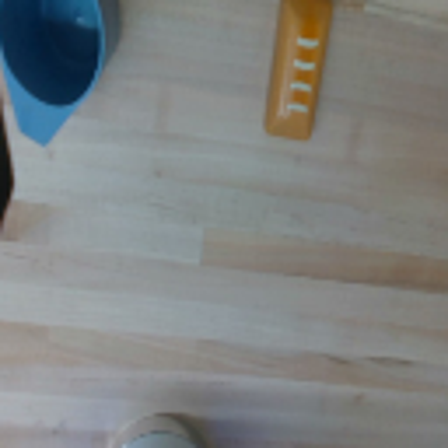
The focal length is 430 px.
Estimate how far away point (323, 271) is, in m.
0.504
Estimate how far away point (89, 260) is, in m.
0.464
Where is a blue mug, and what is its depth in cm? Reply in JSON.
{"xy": [54, 54], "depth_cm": 39.0}
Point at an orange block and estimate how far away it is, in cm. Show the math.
Pixel: (302, 26)
Endpoints: (273, 64), (321, 71)
Size in pixels = √((321 − 273)² + (71 − 64)²) = 49 px
True size ≈ 4.6 cm
Distance = focal length × true size ÷ size in pixels = 430 × 4.6 ÷ 49 = 40.4 cm
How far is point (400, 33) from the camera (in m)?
0.436
